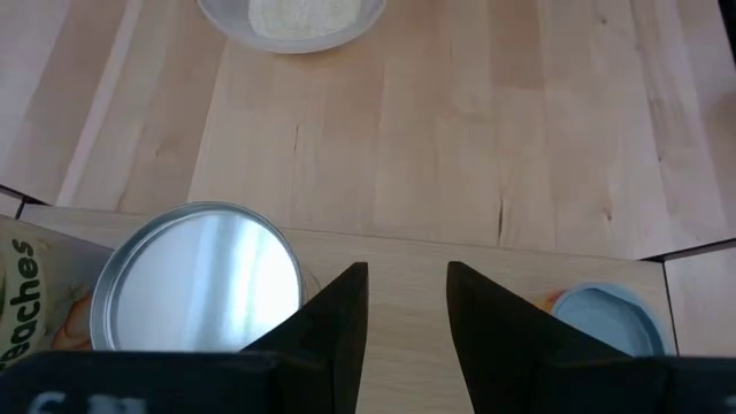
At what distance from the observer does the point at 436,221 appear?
283mm

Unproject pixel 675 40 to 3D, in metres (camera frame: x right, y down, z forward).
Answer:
(0.290, -0.162, 0.351)

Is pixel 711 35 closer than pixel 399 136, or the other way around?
pixel 399 136

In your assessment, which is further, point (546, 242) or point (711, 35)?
point (711, 35)

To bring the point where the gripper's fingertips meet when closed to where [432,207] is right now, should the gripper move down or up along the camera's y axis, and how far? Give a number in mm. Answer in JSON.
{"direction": "up", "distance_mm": 22}

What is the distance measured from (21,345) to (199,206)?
3.43 inches

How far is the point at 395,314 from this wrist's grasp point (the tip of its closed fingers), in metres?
0.12

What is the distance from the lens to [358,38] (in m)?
0.33

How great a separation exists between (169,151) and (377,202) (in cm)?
16.8

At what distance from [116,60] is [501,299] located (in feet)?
1.22

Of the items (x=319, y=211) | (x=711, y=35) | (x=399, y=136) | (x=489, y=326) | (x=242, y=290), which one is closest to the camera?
(x=489, y=326)

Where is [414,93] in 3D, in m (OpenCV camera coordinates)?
(0.037, -0.100, 0.318)

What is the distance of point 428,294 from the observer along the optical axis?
0.22 metres

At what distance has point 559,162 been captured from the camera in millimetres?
304

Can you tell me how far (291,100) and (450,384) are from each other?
9.53 inches

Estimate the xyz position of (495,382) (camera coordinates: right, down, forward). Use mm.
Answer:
(24, 34, 73)

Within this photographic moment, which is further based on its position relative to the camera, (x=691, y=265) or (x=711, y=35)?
(x=711, y=35)

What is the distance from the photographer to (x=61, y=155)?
28.5cm

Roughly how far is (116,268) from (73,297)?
5.2cm

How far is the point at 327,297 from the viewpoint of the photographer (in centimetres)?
8.0

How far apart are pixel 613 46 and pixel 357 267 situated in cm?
37.5

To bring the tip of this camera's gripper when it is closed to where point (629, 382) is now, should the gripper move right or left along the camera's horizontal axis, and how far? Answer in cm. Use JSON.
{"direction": "right", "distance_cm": 1.8}

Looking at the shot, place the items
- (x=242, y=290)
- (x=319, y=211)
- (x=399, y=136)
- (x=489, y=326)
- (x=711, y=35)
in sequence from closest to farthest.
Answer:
(x=489, y=326) → (x=242, y=290) → (x=319, y=211) → (x=399, y=136) → (x=711, y=35)

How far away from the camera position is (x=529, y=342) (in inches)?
2.44

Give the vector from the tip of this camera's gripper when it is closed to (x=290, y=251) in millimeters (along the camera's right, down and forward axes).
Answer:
(-39, -5, 22)

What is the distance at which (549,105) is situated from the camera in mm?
321

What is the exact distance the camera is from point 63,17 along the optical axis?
325mm
